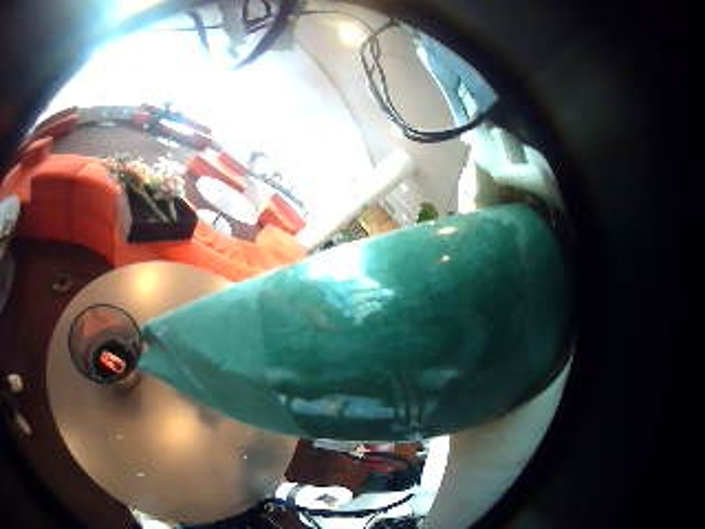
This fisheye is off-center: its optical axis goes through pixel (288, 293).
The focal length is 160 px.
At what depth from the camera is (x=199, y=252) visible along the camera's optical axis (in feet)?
2.904

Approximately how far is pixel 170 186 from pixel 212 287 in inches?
27.57

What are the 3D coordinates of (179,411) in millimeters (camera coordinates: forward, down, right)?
(334, 319, -290)

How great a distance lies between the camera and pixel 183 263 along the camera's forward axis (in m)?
0.766

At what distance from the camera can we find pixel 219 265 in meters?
0.955

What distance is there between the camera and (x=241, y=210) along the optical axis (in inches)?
79.26

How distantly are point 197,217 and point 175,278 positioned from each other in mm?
501

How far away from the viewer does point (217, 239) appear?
1.397 metres

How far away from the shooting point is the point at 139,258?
58.5 centimetres

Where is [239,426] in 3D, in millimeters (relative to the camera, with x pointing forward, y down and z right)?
(420, 422, -150)

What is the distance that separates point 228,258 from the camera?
41.15 inches

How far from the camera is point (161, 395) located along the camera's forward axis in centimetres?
32.5

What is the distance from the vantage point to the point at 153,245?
0.660 metres

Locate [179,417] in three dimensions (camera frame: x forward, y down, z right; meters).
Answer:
(0.323, 0.334, -0.287)

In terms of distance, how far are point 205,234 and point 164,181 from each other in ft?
2.121
